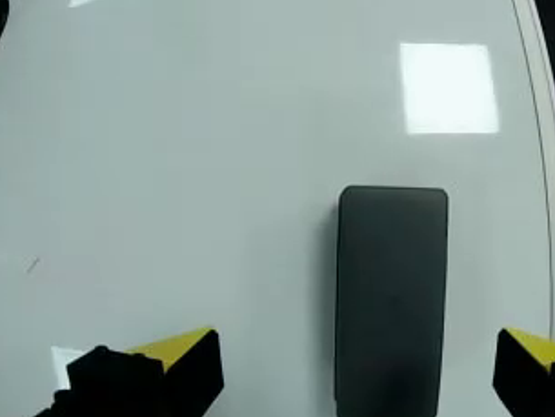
Measured from the camera, the eraser at column 392, row 299 is 15.3 cm away.
The distance from the camera to point column 60, row 372 comes out to 21.9 cm.
Point column 64, row 203 has a depth from the camera of 22.3 cm.
From the lens, point column 337, row 119 is about 20.0 cm away.
From the viewpoint of this photo, point column 166, row 46 is 21.9 cm away.
Looking through the camera, point column 299, row 388 is about 19.4 cm away.
In camera coordinates, point column 235, row 175 has a depth of 20.6 cm.
